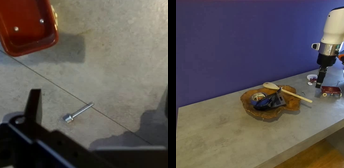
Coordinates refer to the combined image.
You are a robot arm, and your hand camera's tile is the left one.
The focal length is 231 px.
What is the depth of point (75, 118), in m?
0.275
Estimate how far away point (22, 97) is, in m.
0.265
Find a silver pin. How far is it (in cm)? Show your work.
Pixel: (79, 112)
Edges: (63, 120), (92, 105)
Apparent span = √((92 - 63)² + (120 - 105)²) = 33 px
Real span ≈ 3.9 cm
Depth = focal length · real span / apparent span = 231 · 3.9 / 33 = 27.3 cm
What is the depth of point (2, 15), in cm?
20.6
